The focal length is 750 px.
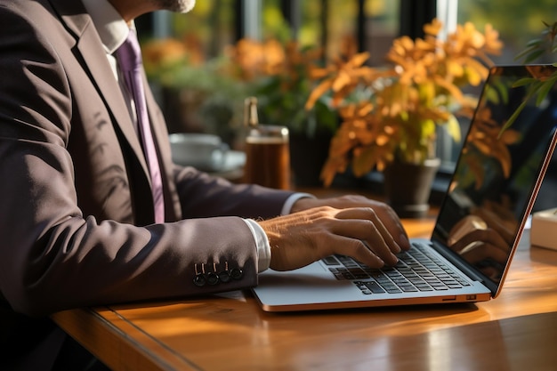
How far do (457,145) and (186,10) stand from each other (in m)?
1.00

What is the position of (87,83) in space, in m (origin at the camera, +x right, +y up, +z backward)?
(-0.32, 0.17, -1.25)

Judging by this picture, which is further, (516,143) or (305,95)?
(305,95)

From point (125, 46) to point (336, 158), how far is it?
550 mm

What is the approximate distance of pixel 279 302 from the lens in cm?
98

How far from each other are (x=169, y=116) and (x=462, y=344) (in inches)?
110

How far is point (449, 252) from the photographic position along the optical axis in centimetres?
127

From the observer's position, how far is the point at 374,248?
1137mm

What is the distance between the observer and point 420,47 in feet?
5.69

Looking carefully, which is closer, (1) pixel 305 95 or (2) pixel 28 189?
(2) pixel 28 189

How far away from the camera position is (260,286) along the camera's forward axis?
106 centimetres

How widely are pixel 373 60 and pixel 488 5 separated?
19.4 inches

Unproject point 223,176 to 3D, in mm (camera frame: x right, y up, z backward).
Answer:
(-161, 26, -2217)

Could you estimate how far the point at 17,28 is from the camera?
44.5 inches

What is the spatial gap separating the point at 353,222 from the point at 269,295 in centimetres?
19

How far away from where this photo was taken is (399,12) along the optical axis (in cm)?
229

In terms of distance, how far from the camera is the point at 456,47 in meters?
1.73

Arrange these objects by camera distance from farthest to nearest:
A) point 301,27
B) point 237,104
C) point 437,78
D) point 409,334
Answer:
point 301,27, point 237,104, point 437,78, point 409,334

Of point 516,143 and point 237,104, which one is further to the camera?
point 237,104

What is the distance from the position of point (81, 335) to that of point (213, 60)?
2758 millimetres

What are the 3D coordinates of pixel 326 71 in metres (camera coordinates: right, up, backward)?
(0.12, 0.28, -1.83)

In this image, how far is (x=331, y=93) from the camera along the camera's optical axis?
2193 millimetres

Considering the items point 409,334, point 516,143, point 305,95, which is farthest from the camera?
point 305,95
